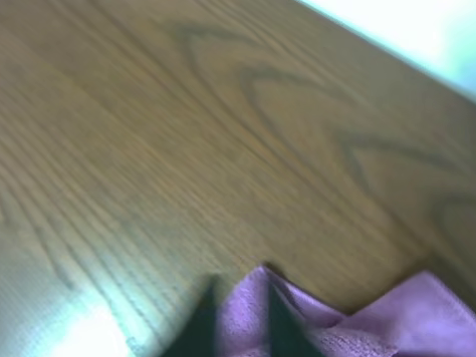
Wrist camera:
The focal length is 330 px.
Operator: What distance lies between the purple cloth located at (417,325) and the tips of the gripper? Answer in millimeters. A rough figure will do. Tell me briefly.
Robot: About 206 mm from the purple cloth.
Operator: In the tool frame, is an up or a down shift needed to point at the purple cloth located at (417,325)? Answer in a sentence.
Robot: Go down.
